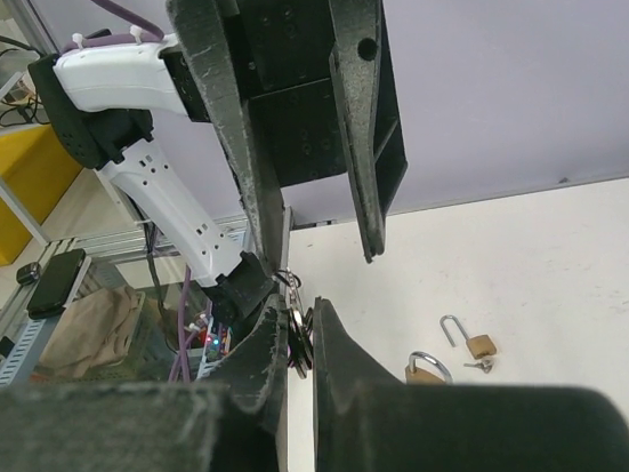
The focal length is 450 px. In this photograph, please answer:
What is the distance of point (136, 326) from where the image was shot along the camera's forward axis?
101.1 cm

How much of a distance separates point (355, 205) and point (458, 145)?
0.723 meters

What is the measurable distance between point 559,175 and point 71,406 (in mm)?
981

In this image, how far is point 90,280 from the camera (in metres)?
1.002

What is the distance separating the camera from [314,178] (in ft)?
0.778

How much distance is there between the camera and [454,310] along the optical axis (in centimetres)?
63.9

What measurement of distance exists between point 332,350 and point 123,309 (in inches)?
42.45

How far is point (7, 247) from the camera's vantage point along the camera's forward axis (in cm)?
234.8

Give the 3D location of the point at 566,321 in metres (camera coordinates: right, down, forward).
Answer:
(0.336, 0.114, 0.588)

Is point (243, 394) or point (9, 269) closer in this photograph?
point (243, 394)

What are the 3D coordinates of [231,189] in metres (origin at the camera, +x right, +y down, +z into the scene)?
(-0.168, -0.094, 0.896)

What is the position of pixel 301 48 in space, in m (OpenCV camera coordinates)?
(-0.006, -0.083, 0.201)

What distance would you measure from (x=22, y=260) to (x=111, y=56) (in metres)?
2.450

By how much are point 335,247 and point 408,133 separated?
246mm

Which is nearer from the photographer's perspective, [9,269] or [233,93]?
[233,93]

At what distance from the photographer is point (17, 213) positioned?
2.218 meters

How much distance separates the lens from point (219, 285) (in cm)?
56.7

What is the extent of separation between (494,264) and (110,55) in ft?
1.915

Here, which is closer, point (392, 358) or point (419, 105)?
point (392, 358)

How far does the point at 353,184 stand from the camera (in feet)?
0.556

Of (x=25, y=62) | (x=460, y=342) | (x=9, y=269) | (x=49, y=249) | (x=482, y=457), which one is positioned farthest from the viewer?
(x=9, y=269)

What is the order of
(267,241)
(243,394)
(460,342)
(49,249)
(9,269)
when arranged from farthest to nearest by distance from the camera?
(9,269)
(49,249)
(460,342)
(267,241)
(243,394)

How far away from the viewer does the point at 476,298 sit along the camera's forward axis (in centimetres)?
64.6
